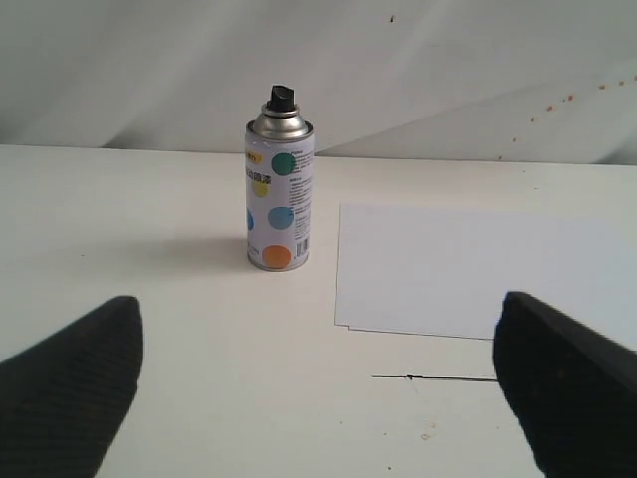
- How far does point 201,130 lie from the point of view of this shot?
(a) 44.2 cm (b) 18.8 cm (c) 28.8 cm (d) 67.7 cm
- (d) 67.7 cm
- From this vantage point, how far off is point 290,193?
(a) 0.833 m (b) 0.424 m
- (b) 0.424 m
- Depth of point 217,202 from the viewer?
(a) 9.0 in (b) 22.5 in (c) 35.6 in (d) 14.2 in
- (b) 22.5 in
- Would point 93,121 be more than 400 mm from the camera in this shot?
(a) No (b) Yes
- (b) Yes
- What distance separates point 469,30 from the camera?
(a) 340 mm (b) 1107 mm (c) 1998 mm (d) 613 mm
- (d) 613 mm
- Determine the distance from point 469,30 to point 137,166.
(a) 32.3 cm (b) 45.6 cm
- (b) 45.6 cm
